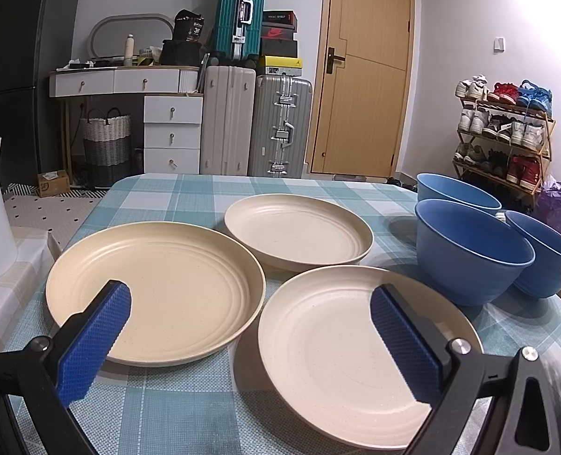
What is the depth value of the checked worktop at (181, 420)?
The distance from the camera to the checked worktop at (181, 420) is 0.18 metres.
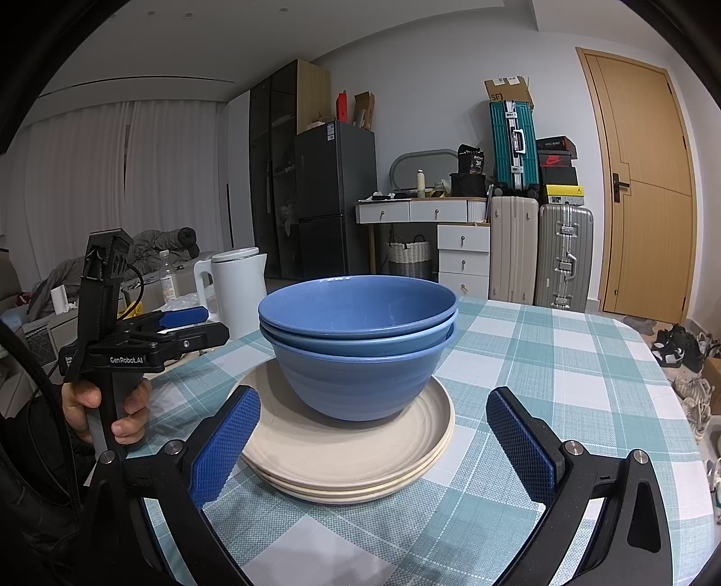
What is the depth value of the point at (414, 213)?
The distance from the camera to the point at (414, 213) is 2.08 metres.
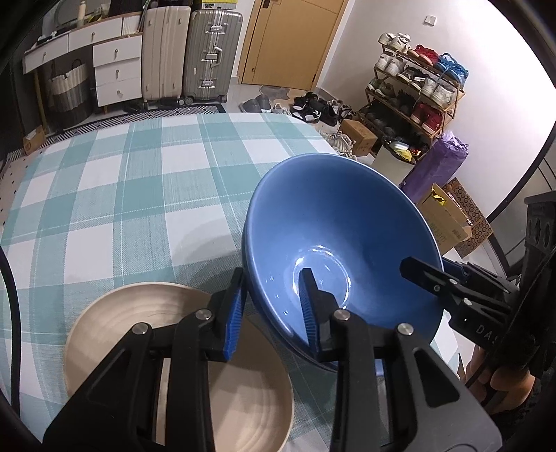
What is the depth value of the worktop at (122, 191)?
The distance from the camera to the worktop at (122, 191) is 0.30 metres.
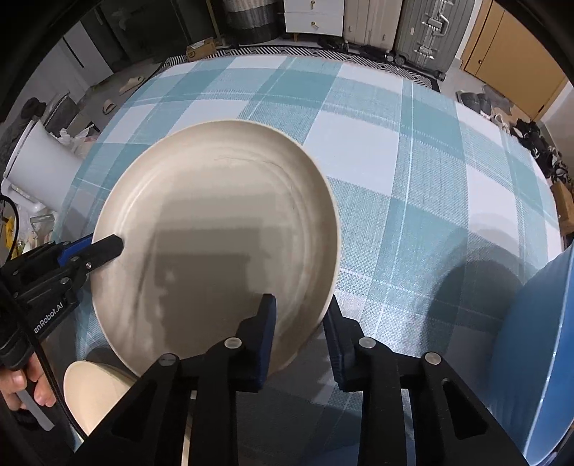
What is the depth value of the woven cloth at (411, 186)?
The distance from the camera to the woven cloth at (411, 186) is 0.17 metres.
